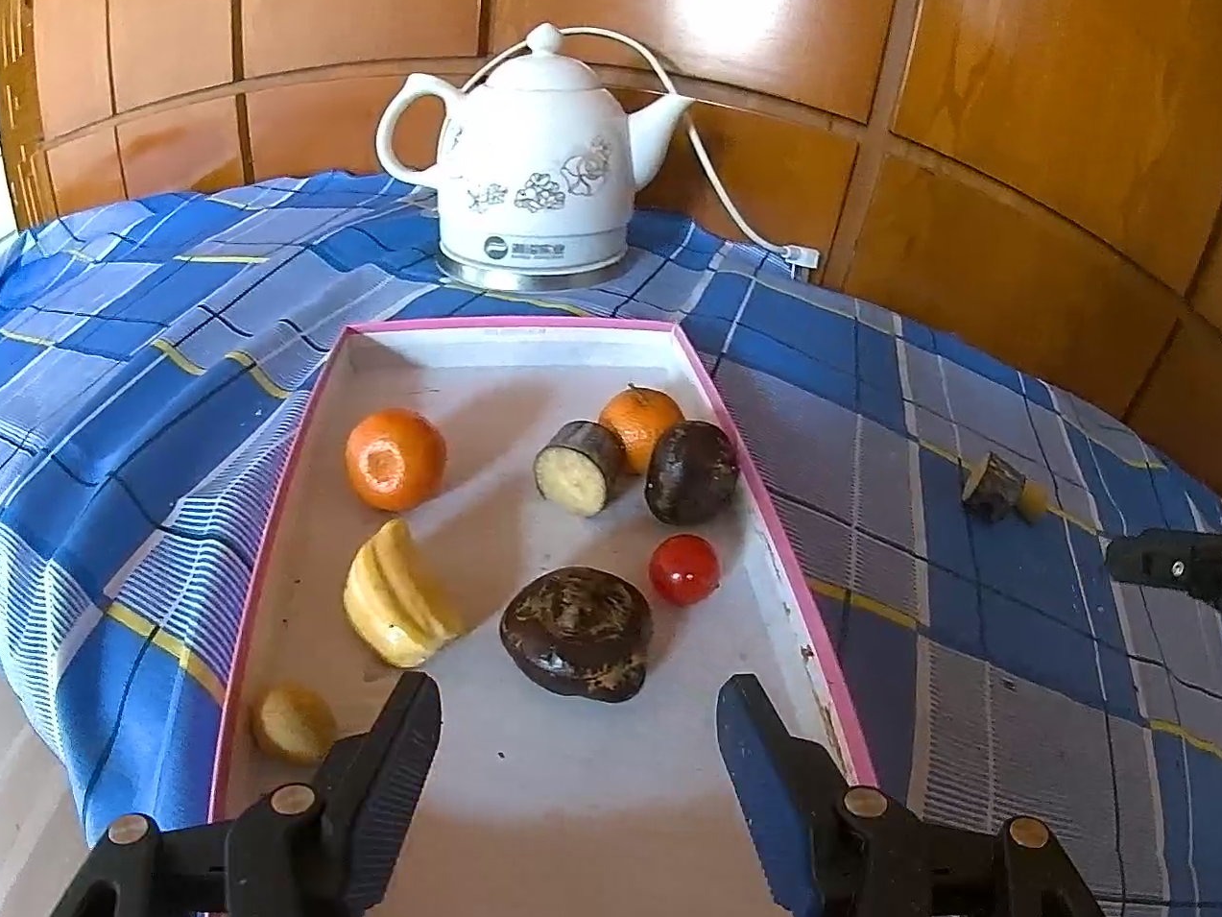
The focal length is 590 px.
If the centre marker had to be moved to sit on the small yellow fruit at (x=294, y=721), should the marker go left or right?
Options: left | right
left

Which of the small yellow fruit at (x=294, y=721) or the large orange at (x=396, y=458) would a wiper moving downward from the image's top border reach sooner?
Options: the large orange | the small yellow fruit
the large orange

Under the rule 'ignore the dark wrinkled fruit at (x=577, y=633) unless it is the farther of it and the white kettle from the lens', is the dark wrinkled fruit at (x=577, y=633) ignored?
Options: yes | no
yes

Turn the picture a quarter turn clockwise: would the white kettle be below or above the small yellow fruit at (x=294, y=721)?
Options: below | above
below

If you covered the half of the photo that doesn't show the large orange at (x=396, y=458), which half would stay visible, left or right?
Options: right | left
left

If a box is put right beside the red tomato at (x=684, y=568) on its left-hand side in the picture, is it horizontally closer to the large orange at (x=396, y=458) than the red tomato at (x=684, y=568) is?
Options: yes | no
yes

